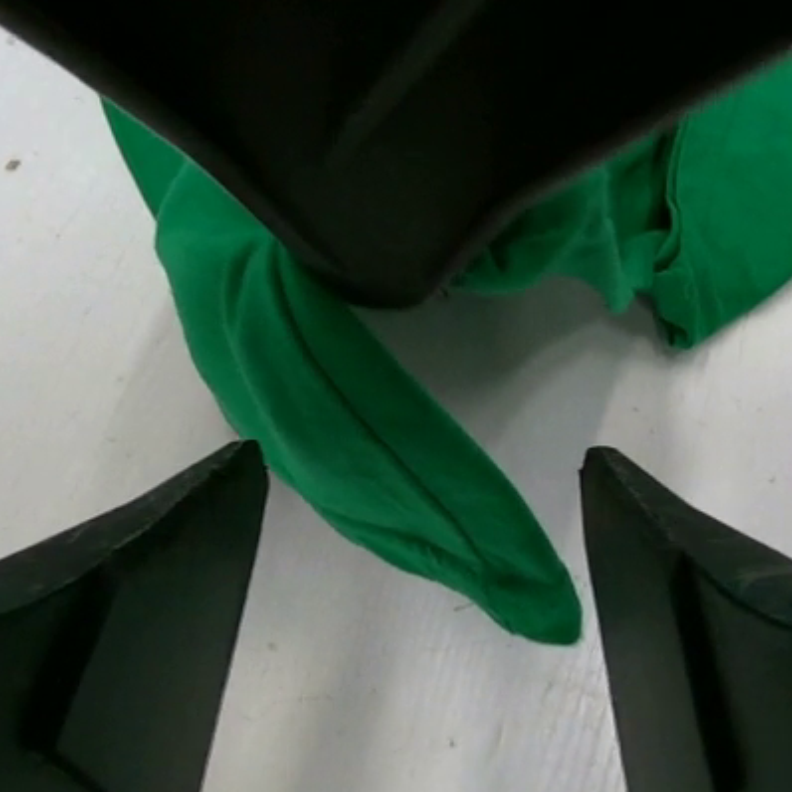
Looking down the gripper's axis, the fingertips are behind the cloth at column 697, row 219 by 16.6 cm.
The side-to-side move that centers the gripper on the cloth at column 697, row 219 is 10.5 cm to the right.
